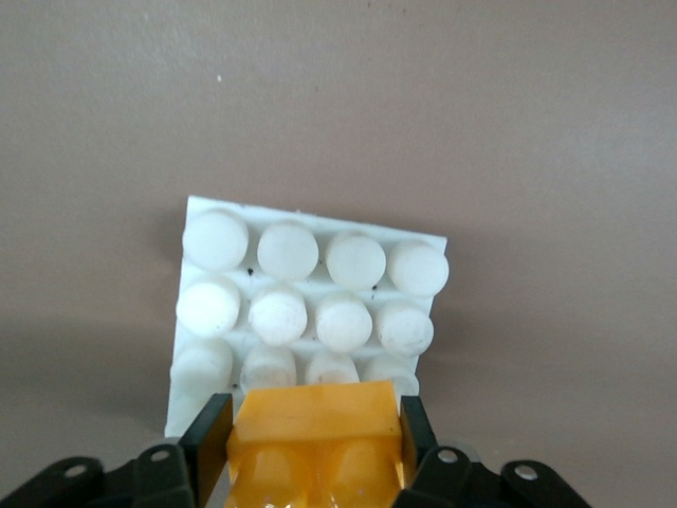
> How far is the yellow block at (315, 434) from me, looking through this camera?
The depth is 13.9 cm.
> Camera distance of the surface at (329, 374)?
I'd say 19.6 cm.
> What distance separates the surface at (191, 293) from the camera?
I'd say 18.2 cm.
